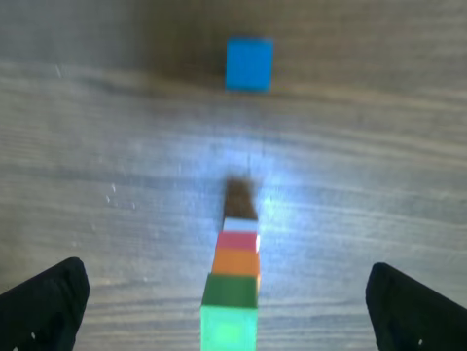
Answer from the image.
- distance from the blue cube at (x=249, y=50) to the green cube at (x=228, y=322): 14.5cm.
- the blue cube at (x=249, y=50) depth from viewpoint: 18.4cm.
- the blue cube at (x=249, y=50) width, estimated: 2.6cm.
